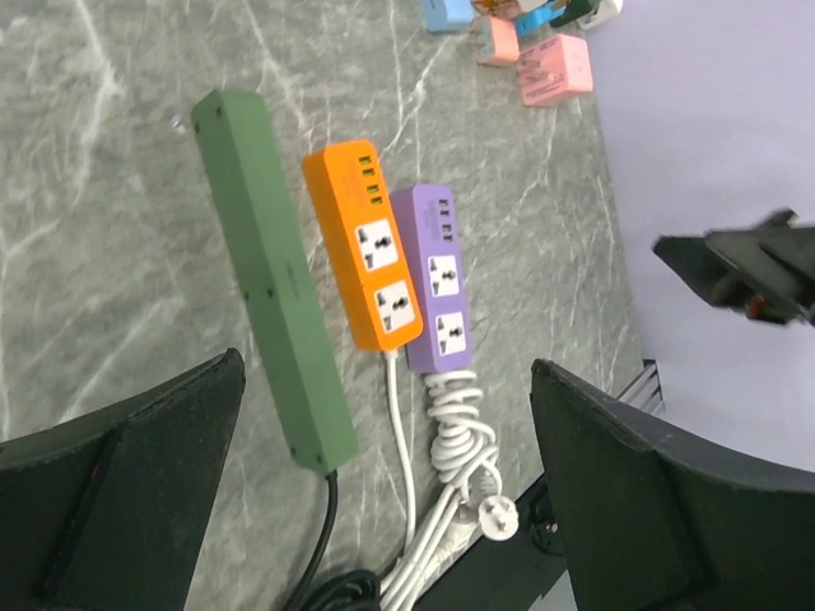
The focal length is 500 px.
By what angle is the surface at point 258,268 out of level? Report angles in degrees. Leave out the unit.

87

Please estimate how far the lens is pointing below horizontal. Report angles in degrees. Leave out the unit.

47

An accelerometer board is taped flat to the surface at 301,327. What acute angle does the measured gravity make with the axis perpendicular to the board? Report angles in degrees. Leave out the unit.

0

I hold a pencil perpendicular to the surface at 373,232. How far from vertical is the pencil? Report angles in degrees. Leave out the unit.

1

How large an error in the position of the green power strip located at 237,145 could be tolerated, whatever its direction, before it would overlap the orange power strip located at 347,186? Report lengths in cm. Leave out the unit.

5

